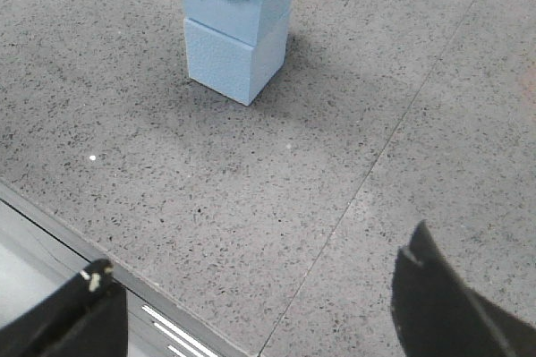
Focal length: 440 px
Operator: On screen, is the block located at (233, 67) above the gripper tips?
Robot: yes
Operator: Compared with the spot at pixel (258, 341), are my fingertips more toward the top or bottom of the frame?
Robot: top
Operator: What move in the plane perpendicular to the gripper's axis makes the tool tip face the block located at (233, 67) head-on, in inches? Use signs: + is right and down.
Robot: -0.6, -1.0
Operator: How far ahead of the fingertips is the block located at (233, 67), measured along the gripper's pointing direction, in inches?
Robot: 9.4
